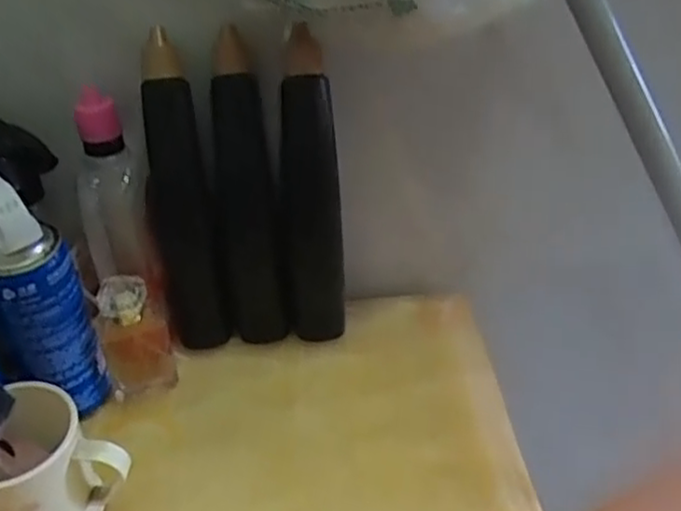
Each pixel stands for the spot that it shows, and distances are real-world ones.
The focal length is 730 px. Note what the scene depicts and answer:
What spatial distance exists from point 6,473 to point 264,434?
0.580ft

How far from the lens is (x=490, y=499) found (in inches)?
20.39

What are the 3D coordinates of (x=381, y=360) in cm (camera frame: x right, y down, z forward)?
(3.4, 8.9, 61.7)

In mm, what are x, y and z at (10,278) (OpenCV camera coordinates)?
(-220, 15, 484)

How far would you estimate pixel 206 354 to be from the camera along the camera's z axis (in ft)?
2.053

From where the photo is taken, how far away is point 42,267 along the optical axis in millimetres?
489

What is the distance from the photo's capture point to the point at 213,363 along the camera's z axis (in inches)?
24.35

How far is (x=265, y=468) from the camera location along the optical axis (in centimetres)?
52.8

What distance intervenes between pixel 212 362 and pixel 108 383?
86 millimetres

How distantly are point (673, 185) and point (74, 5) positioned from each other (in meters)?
0.515

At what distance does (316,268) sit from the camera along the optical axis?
606 millimetres

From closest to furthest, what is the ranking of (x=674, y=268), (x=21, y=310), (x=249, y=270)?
1. (x=21, y=310)
2. (x=249, y=270)
3. (x=674, y=268)

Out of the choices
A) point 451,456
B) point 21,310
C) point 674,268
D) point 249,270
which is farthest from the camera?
point 674,268

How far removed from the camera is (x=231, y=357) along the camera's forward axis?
621 mm

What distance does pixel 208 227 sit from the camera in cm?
58.3

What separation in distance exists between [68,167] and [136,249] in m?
0.084

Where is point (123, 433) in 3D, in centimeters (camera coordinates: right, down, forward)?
(-16.8, 13.7, 56.1)

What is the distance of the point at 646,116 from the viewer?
544mm

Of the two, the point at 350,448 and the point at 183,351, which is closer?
the point at 350,448

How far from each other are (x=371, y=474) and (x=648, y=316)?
36.5cm

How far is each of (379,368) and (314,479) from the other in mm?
124

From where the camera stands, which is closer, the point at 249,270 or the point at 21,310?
the point at 21,310
